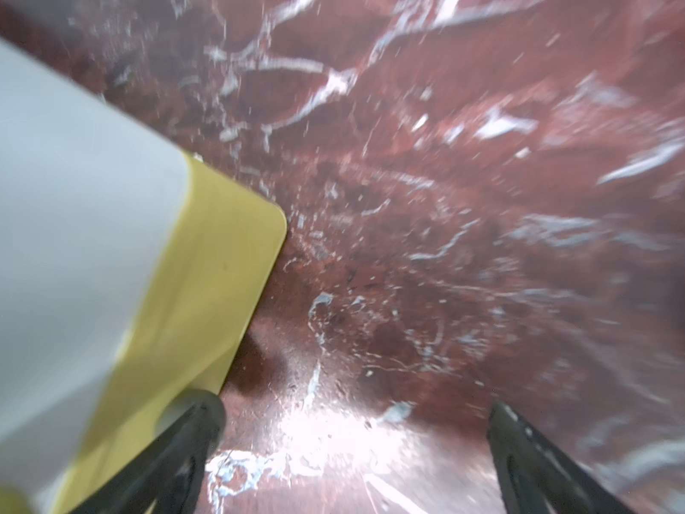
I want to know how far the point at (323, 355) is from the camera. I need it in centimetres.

It's about 15.3 centimetres away.

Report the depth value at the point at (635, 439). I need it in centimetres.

Somewhere near 11.7 centimetres.

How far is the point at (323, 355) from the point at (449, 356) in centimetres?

~6.3 centimetres

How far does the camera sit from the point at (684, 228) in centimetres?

Looks like 11.9 centimetres.

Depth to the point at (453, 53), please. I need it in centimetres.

I'd estimate 15.2 centimetres.

